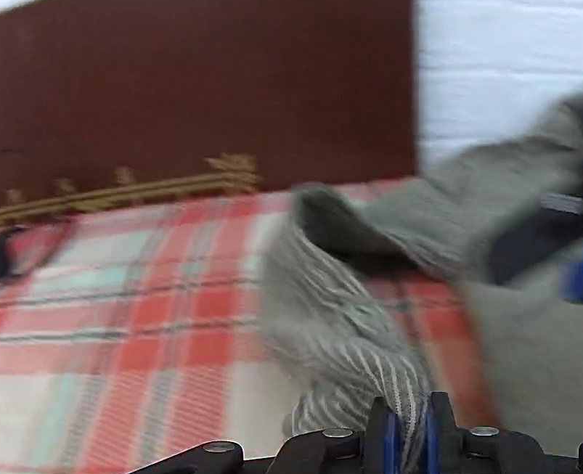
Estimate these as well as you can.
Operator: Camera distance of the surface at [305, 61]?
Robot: 52.4 cm
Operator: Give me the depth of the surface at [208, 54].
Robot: 53.2 cm
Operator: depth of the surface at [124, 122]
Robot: 55.9 cm
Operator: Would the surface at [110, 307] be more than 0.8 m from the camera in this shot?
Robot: no
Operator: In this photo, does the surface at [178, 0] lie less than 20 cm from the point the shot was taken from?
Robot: no
